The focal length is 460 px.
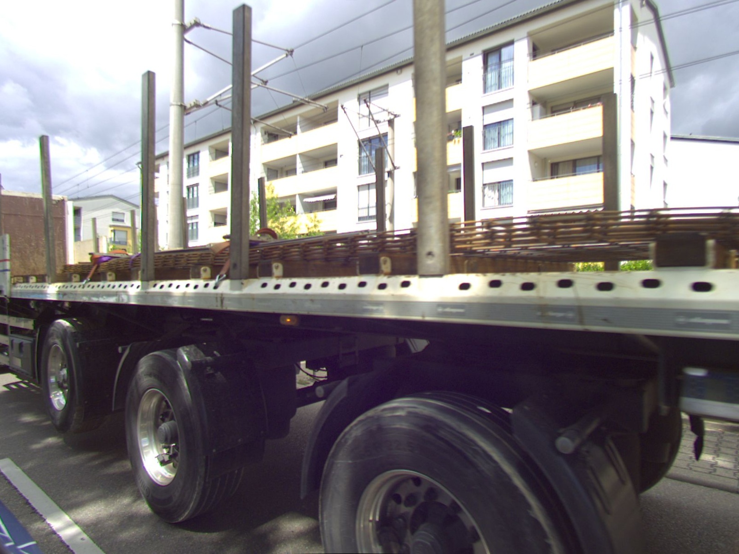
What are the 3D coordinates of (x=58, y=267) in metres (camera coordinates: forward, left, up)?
(10.18, 7.03, 0.21)

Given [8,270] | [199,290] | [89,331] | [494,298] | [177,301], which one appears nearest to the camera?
[494,298]

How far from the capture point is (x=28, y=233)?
384 inches

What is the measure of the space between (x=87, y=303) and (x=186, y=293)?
1542 millimetres

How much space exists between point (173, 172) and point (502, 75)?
1.89 metres

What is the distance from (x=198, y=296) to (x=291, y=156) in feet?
2.93

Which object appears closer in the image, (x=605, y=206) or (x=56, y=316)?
(x=605, y=206)

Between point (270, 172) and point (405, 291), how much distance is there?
2.31ft

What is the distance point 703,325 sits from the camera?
1.05m

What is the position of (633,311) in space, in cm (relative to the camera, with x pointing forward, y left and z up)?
(116, -65, -8)

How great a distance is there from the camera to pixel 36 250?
995 cm

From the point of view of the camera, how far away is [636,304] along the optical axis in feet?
3.67

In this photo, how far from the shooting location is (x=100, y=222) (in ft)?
30.4

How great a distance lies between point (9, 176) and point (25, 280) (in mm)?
1369

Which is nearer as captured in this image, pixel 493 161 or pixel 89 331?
pixel 493 161

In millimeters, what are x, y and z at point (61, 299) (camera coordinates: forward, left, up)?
(3848, 2634, -186)

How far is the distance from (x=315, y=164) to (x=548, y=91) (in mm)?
1028

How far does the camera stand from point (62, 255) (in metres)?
10.2

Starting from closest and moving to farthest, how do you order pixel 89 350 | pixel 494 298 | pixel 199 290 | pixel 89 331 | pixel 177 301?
pixel 494 298, pixel 199 290, pixel 177 301, pixel 89 331, pixel 89 350

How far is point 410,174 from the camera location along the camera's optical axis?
175 inches

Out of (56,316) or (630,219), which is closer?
(630,219)

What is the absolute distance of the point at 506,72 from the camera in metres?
1.24

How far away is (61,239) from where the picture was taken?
403 inches
